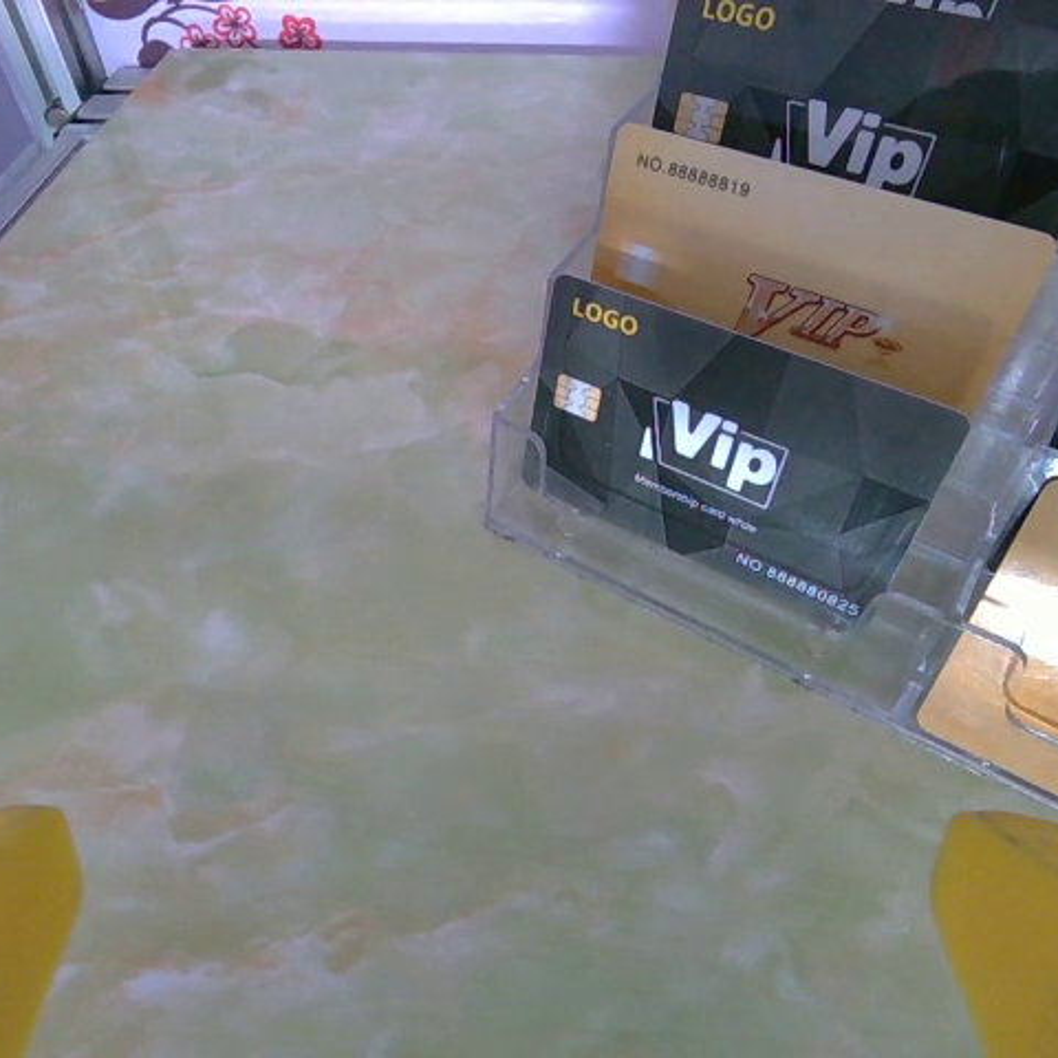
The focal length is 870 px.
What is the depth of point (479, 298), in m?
0.270
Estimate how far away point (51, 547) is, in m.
0.212
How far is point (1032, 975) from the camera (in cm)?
7.9
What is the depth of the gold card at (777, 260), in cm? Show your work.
Physical span ≈ 8.5 cm
Endpoints: (602, 213), (1019, 327)
Span in the image = √((1019 − 602)² + (327 − 213)²) = 432 px
Distance from the camera = focal length × physical span / span in the image = 870 × 8.5 / 432 = 17.1 cm
